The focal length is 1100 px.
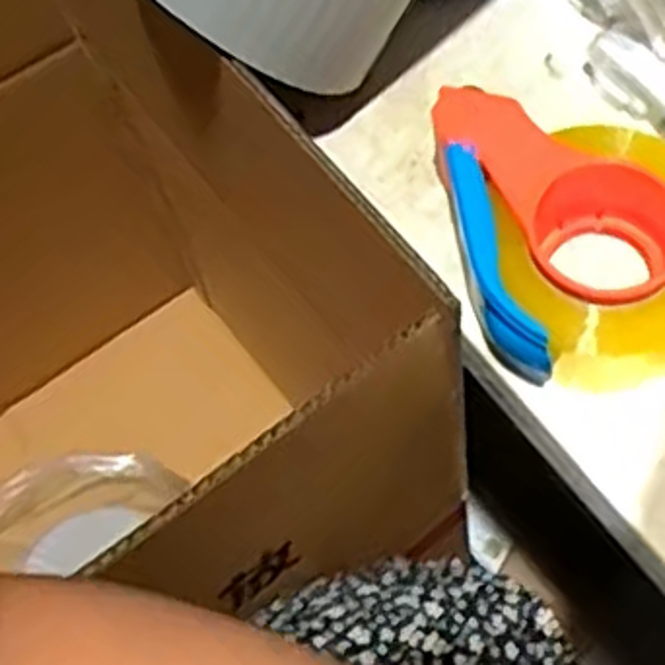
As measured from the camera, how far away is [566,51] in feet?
2.099

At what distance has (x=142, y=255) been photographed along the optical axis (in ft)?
4.048

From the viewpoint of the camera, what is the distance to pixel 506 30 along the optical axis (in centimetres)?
65.0

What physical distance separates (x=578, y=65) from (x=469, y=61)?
6.6 centimetres

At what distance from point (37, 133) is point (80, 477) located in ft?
1.174

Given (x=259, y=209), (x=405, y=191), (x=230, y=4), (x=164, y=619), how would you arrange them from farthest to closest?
(x=259, y=209)
(x=405, y=191)
(x=230, y=4)
(x=164, y=619)

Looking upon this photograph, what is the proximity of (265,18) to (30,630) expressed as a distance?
329mm

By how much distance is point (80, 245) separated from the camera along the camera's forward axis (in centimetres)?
117.9

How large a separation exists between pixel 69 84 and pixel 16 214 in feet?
0.546

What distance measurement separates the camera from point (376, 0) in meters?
0.553

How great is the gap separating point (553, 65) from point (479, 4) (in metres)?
0.064

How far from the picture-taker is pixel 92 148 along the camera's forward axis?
106.9 cm

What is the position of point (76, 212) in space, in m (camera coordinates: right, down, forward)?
(-0.256, -0.123, 1.137)

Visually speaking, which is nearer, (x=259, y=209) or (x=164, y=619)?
(x=164, y=619)

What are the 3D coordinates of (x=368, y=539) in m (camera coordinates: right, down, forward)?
(0.023, 0.127, 0.691)

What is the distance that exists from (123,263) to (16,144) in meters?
0.245

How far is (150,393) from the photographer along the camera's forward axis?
1.338m

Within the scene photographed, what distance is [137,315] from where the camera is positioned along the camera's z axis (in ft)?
4.238

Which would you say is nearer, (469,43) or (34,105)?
(469,43)

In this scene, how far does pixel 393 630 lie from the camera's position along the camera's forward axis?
0.531 metres

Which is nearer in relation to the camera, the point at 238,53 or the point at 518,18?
the point at 238,53

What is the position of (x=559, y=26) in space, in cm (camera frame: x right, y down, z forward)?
(13.8, -18.7, 64.7)

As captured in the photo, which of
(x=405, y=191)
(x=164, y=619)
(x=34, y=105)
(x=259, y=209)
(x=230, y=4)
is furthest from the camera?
(x=34, y=105)
